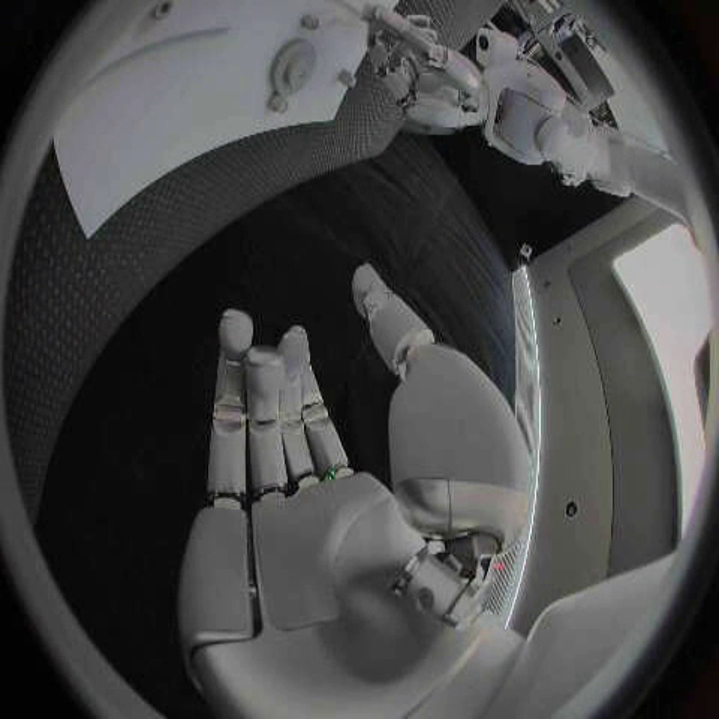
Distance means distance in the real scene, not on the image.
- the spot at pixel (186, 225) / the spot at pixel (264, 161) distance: 5.5 inches
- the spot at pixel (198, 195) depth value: 6.8 inches
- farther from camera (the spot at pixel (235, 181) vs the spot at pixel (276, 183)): The spot at pixel (276, 183)
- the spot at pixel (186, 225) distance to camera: 7.3 inches
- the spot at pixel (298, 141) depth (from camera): 10.1 inches
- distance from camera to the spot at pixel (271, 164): 9.9 inches
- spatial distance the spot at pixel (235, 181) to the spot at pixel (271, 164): 2.8 inches
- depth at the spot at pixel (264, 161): 9.1 inches
